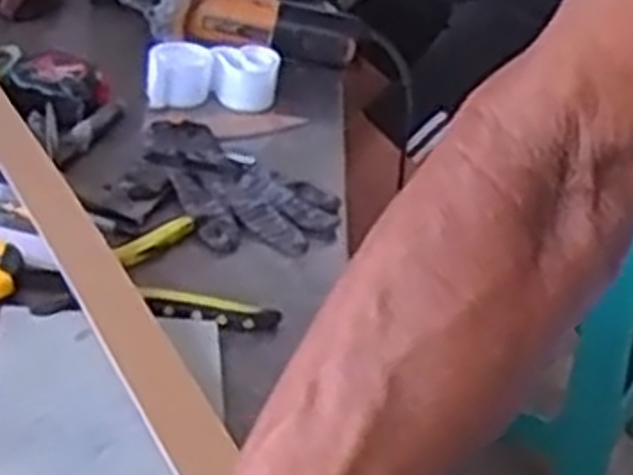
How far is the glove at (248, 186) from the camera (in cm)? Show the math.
Edge pixels: (144, 133), (335, 237)
Actual size ≈ 17.6 cm
Size in pixels = √((335 - 144)² + (237 - 133)²) = 217 px
Focal length ≈ 1160 px
Distance from the camera = focal length × actual size / size in pixels = 1160 × 17.6 / 217 = 94.1 cm
